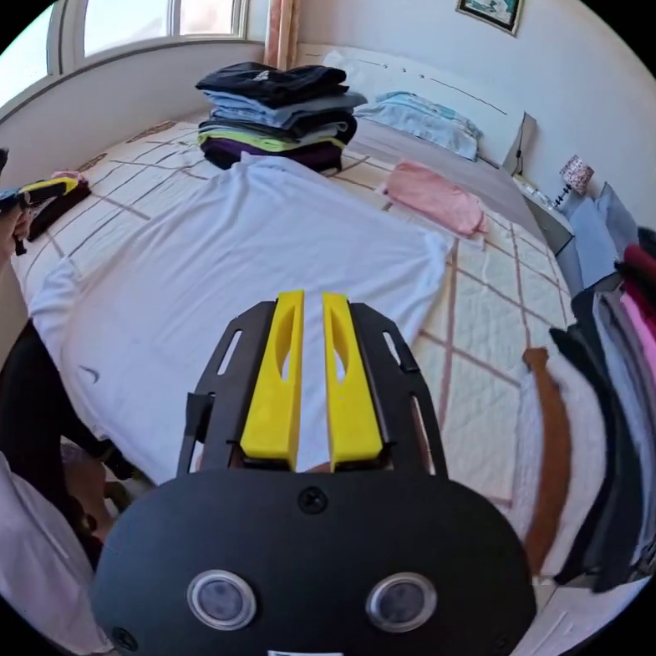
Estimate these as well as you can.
farther from viewpoint the spot at x=328, y=269 vs the spot at x=453, y=421 = spot at x=328, y=269
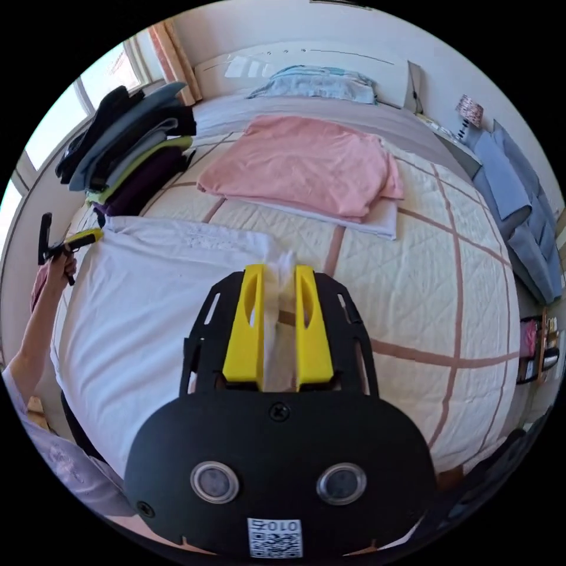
farther from viewpoint the spot at x=377, y=307 vs the spot at x=188, y=276 = spot at x=188, y=276
